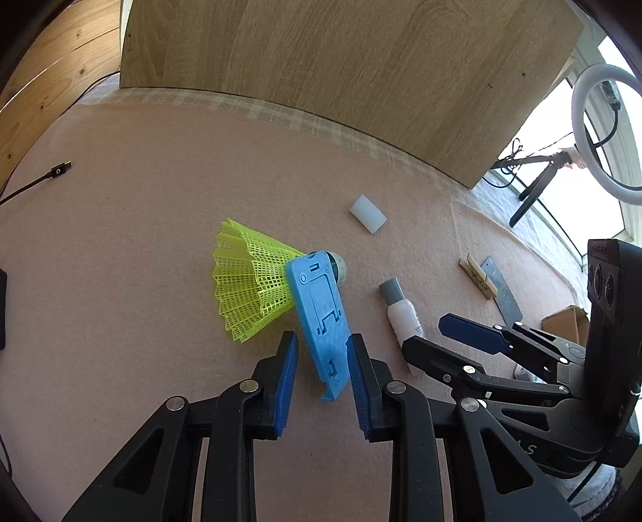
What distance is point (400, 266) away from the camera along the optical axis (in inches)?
7.88

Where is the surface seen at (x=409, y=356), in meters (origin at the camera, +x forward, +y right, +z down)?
(0.146, 0.056, 0.053)

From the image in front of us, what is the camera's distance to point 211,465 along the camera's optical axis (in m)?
0.042

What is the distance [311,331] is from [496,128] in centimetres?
35.2

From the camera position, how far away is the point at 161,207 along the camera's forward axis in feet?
0.485

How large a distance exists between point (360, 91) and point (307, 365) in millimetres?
284

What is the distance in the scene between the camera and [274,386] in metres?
0.078

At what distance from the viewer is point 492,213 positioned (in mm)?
327

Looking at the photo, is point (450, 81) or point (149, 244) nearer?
point (149, 244)

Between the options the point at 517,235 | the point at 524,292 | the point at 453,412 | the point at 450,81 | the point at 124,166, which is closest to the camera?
the point at 453,412

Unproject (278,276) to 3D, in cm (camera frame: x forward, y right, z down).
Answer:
(10.6, -1.9, 0.1)

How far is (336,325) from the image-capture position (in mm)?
133

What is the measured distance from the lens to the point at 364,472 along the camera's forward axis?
0.124 meters

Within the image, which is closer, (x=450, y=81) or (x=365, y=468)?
(x=365, y=468)

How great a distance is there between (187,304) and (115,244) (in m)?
0.073

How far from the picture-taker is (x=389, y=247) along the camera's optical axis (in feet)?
0.668

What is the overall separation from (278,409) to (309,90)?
300 mm

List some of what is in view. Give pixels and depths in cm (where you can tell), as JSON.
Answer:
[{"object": "yellow plastic mesh shuttlecock", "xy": [250, 281]}, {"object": "stand", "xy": [318, 318], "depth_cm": 12.1}]
